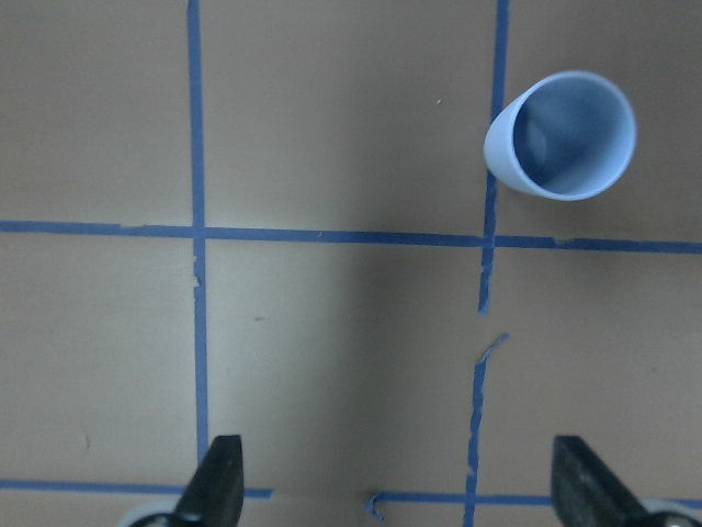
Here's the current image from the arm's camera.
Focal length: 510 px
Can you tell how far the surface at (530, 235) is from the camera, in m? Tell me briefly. Roughly 0.425 metres.
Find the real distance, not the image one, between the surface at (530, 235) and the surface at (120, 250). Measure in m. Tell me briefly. That's roughly 0.344 metres.
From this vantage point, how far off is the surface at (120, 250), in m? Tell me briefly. About 0.427 metres from the camera.
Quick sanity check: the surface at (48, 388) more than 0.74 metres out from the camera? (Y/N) N
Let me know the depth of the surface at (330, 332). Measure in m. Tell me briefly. Roughly 0.437 metres.
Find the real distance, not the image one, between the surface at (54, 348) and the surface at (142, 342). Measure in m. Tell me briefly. About 0.077 metres.
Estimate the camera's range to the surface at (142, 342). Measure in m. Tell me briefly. I'd say 0.439 metres.
